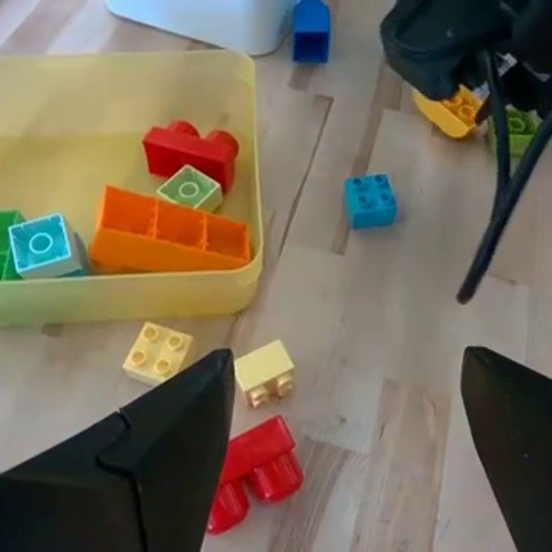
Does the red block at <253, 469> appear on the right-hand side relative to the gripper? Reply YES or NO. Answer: NO
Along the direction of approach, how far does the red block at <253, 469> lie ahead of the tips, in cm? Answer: 11.3 centimetres.
